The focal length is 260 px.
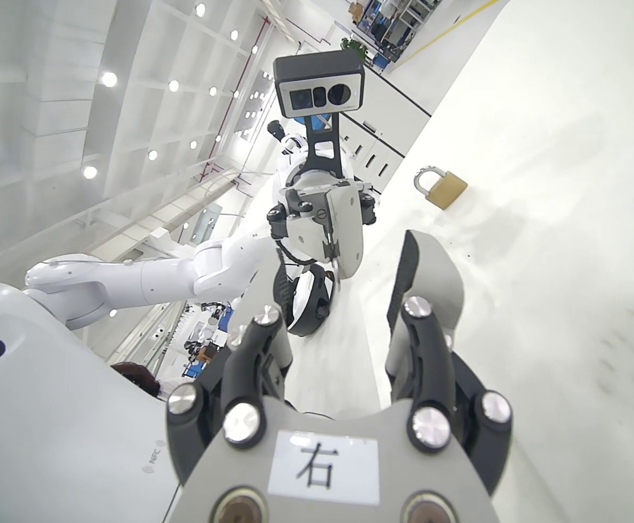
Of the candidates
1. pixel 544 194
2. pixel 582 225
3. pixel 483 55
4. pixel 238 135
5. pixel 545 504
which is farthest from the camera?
pixel 238 135

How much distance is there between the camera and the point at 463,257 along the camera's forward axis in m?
0.263

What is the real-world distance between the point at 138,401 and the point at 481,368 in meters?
0.444

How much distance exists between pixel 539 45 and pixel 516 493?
0.468m

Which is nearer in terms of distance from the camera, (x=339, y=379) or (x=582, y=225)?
(x=582, y=225)

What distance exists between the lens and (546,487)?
12.2cm

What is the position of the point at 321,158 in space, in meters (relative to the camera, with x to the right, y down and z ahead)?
(0.005, -0.107, 0.255)

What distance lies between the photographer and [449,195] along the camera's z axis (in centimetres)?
32.0

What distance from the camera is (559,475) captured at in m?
0.119

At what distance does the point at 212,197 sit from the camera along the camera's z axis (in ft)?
19.400

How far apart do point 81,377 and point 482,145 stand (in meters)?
0.625

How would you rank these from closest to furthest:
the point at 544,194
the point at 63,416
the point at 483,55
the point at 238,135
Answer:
the point at 544,194, the point at 63,416, the point at 483,55, the point at 238,135

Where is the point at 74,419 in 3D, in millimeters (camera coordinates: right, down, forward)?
(-303, 198, 301)

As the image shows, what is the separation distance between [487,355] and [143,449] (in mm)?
409

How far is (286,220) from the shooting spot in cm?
23.3

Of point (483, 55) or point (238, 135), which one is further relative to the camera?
point (238, 135)

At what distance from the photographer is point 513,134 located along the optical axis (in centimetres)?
26.6

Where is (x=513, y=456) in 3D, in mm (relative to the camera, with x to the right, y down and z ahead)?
(120, 120, 146)

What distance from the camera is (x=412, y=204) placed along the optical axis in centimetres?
42.6

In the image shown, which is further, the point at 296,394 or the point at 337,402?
the point at 296,394

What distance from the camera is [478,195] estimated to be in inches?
11.11

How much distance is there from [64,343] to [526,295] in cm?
55.7

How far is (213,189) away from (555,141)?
6.447 meters
